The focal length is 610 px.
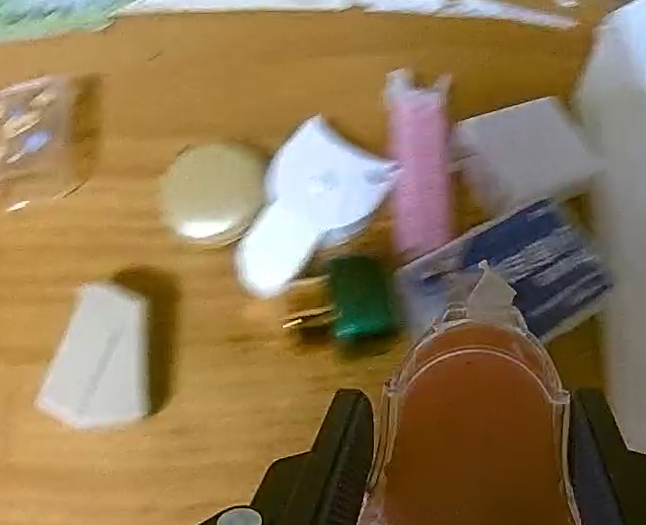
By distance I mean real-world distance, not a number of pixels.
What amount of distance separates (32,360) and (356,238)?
0.550 ft

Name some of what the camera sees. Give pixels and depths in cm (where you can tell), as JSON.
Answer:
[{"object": "white box", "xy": [98, 357], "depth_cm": 23.7}, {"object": "blue-white packet", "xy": [521, 273]}, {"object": "round cream tin", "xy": [212, 194], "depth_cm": 28.0}, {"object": "pink strip", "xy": [419, 164], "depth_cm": 28.4}]

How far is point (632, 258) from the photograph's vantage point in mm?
238

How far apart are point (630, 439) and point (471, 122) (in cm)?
16.9

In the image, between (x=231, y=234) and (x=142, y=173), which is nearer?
(x=231, y=234)

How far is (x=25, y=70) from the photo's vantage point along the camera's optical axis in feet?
1.081

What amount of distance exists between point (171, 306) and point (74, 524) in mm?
109

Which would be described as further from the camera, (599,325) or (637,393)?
(599,325)

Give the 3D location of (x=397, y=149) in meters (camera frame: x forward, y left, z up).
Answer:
(0.292, -0.036, 0.055)

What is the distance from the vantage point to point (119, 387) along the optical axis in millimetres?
234

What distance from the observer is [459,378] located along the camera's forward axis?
0.360ft

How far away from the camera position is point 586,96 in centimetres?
30.5

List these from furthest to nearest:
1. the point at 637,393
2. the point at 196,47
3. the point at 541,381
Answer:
the point at 196,47
the point at 637,393
the point at 541,381

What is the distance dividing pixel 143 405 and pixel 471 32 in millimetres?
287

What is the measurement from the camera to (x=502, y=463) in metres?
0.105

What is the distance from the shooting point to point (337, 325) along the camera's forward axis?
23.5cm

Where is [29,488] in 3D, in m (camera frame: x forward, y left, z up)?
(0.236, 0.137, -0.098)

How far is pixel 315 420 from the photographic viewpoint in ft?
0.836
